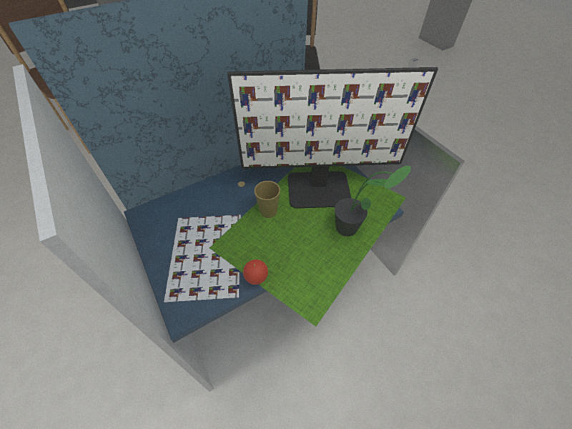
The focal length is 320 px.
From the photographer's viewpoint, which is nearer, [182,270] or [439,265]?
[182,270]

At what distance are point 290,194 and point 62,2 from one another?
206.4cm

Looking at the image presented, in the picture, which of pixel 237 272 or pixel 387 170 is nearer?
pixel 237 272

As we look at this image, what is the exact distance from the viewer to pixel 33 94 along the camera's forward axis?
0.66m

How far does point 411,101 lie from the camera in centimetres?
87.6

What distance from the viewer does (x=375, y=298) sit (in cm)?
159.2

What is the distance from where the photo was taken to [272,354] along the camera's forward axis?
143.1 centimetres

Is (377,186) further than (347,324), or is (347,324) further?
(347,324)

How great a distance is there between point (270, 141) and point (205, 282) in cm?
46.5

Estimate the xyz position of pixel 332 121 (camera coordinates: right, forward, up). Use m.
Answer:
(0.133, 0.919, 0.268)

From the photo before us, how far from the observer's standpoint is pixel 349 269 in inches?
37.73

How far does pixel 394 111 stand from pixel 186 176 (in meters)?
0.86

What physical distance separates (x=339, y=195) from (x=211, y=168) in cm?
59.2

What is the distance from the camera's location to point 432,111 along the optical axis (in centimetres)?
255.5

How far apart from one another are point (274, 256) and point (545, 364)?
136.6cm

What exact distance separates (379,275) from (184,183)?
1076mm

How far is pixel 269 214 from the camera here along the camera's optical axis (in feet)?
3.48

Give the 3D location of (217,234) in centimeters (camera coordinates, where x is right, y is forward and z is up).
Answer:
(-22.3, 103.7, -6.4)

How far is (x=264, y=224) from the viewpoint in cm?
106.2

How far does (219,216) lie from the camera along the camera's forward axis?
3.550 feet

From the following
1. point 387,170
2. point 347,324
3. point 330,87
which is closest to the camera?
point 330,87

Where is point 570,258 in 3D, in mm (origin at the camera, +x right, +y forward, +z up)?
(1552, 1734, -240)

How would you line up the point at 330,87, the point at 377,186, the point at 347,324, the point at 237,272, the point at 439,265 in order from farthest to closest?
the point at 439,265
the point at 347,324
the point at 377,186
the point at 237,272
the point at 330,87
